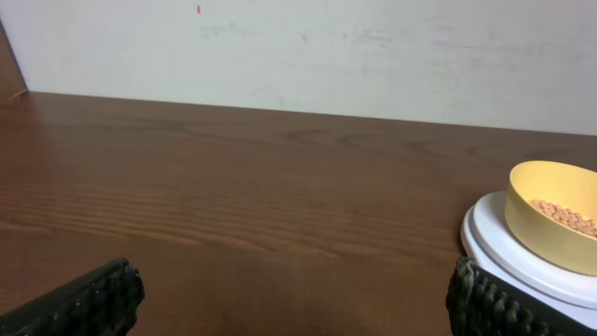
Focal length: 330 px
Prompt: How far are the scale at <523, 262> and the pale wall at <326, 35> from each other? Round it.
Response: It's about 0.42m.

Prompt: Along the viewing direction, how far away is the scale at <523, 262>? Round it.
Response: The scale at <523, 262> sits about 0.27m away.

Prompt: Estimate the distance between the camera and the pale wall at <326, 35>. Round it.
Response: Roughly 0.54m from the viewpoint.

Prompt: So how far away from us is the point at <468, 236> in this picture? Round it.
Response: Roughly 0.32m.

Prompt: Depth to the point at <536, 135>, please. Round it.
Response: I'd estimate 0.58m.

